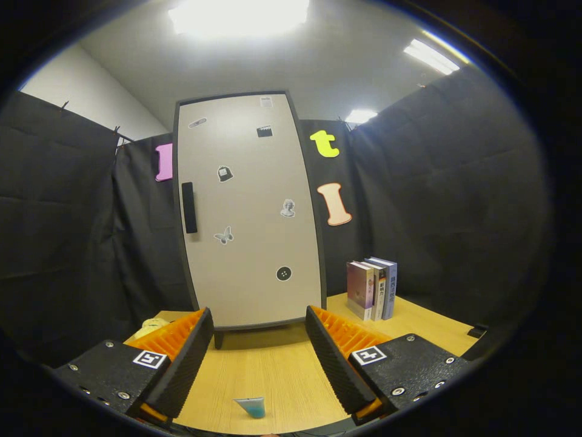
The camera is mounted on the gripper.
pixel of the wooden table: (262, 370)
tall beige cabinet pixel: (247, 212)
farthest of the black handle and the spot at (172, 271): spot at (172, 271)
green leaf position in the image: no green leaf in view
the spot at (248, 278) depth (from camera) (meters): 0.44
